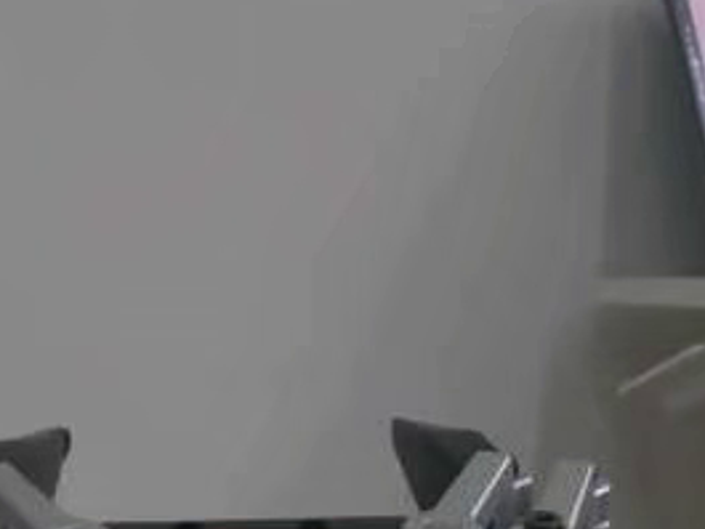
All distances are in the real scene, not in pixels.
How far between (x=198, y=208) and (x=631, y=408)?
0.34 m

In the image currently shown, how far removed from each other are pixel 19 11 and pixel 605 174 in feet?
1.34

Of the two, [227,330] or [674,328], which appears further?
[674,328]

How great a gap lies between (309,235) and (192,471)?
0.16 meters

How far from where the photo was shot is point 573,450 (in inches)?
25.01

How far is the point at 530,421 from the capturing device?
0.62 metres

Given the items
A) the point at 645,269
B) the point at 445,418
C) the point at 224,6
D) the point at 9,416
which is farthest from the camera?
the point at 645,269

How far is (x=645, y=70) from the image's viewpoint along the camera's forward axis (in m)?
0.66

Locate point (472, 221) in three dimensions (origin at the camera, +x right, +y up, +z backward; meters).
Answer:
(0.077, 0.028, -0.604)

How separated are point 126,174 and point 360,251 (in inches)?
6.23

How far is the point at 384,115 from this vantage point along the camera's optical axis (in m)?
0.58

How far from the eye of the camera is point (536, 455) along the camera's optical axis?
2.048ft

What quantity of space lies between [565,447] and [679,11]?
0.30 m

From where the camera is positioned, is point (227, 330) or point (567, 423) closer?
point (227, 330)

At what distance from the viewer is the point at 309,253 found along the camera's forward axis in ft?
1.83

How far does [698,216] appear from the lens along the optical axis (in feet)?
2.23

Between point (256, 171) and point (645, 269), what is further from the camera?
point (645, 269)

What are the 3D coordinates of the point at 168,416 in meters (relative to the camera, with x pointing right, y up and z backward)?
(-0.111, -0.092, -0.521)

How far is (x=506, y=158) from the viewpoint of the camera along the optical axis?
0.61 metres

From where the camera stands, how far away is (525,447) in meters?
0.62

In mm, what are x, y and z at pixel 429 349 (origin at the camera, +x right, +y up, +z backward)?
(48, -56, -591)

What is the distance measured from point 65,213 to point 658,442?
0.44 m

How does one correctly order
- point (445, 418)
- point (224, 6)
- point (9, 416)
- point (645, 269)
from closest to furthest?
1. point (9, 416)
2. point (224, 6)
3. point (445, 418)
4. point (645, 269)
